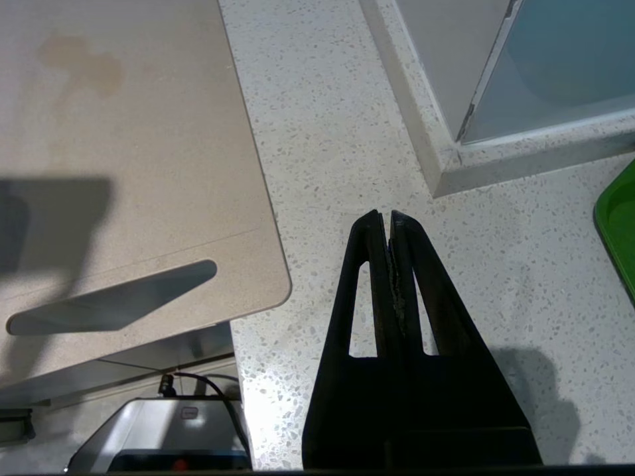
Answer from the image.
Distance of the surface at <298, 355> from the lens? [inches] Tell me briefly. The distance from the camera to the surface at <298, 355> is 11.8 in.
Less than 9 in between the lens and the surface at <322, 141>? True or false? False
Tell me the distance from the viewpoint to the surface at <212, 99>. [inches] Tell me briefly. The distance from the camera to the surface at <212, 99> is 14.9 in.
